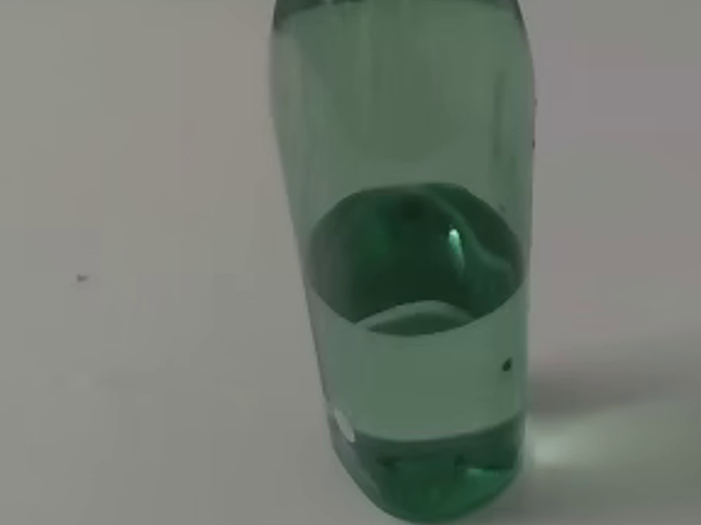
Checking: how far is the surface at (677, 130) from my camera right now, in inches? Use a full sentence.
Relative to the camera, the surface at (677, 130) sits at a depth of 22.8 inches.

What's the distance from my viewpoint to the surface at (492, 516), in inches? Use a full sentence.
The distance from the camera to the surface at (492, 516) is 17.9 inches.

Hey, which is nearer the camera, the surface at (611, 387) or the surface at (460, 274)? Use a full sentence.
Of the surface at (611, 387) and the surface at (460, 274), nearest the camera position is the surface at (460, 274).

